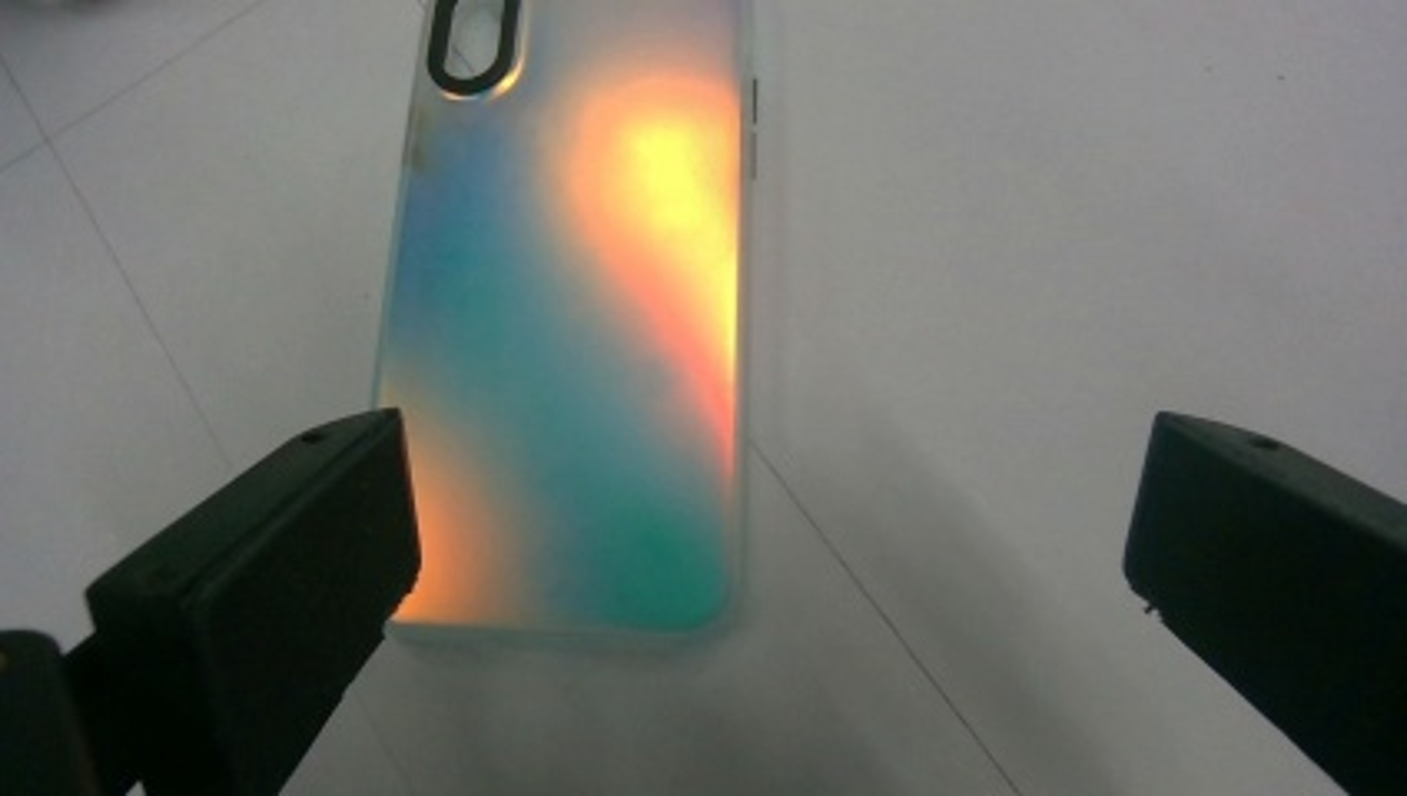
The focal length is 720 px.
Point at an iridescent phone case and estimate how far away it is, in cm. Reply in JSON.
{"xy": [559, 369], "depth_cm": 15.0}
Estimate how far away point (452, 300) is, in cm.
15.5
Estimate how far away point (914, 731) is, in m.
0.131
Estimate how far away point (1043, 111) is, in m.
0.154
